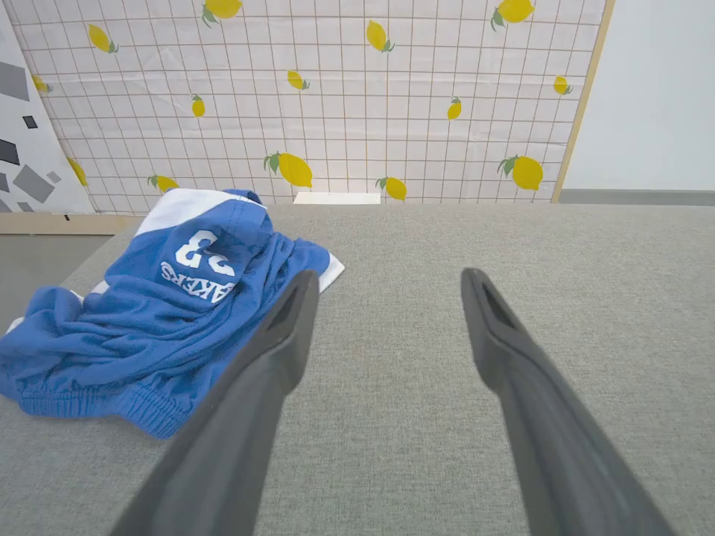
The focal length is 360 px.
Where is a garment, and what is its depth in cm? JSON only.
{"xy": [123, 352], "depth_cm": 19.4}
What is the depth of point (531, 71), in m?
0.776
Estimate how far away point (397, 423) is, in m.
0.199
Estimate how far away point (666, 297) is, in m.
0.278
